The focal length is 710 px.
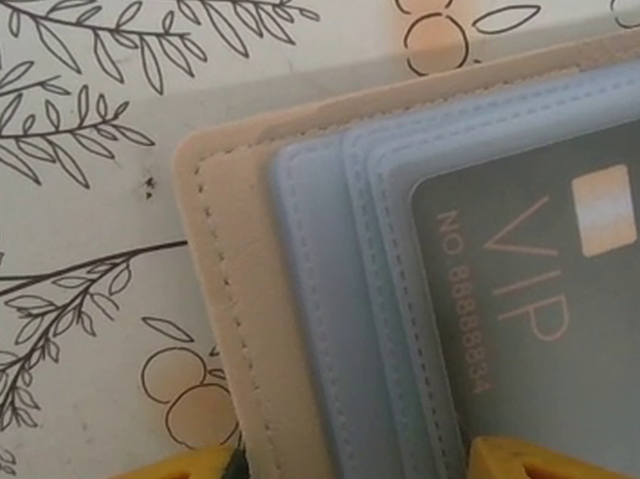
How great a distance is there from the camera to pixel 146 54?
0.092 meters

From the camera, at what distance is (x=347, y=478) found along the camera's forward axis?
3.92 inches

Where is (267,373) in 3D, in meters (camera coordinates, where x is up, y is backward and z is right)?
(-0.018, -0.096, -0.007)

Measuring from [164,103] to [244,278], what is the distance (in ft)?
0.083

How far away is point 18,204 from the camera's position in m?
0.092

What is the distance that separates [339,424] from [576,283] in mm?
38

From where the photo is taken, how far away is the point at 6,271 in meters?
0.093

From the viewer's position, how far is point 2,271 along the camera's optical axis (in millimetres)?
93

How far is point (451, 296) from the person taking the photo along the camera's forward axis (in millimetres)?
96

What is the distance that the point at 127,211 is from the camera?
0.311 ft

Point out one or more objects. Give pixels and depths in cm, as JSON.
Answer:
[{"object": "grey VIP card", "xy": [586, 305], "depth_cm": 10.0}]

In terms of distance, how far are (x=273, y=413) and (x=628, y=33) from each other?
0.076 metres

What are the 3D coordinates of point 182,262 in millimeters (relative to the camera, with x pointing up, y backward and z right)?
(-3, -97, -19)

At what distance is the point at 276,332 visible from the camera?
0.311 ft

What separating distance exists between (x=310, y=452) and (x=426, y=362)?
20 mm
